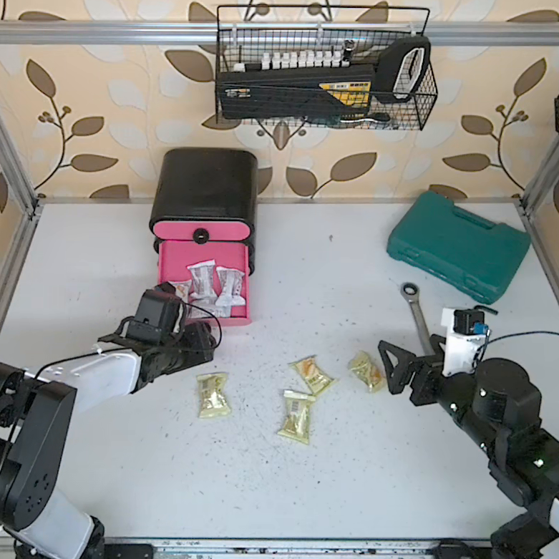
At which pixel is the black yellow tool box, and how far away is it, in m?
(321, 91), 0.840 m
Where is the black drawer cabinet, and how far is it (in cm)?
(212, 194), 101.3 cm
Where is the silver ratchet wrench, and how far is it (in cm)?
(409, 290), 106.4 cm
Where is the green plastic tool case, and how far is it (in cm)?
(479, 254), 109.2 cm
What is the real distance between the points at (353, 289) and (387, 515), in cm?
42.4
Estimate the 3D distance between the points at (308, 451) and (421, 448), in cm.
18.7
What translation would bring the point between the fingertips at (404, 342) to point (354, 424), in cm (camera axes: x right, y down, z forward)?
-5.9, 15.5, 8.8
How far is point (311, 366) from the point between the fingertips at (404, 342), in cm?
19.8
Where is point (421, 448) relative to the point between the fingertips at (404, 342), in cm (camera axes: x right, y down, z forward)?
4.7, 18.5, 6.1
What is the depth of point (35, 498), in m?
0.469
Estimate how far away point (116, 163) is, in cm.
118.5
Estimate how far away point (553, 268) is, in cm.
116.3
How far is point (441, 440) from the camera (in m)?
0.884
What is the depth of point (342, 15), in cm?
92.2
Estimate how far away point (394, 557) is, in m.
0.771
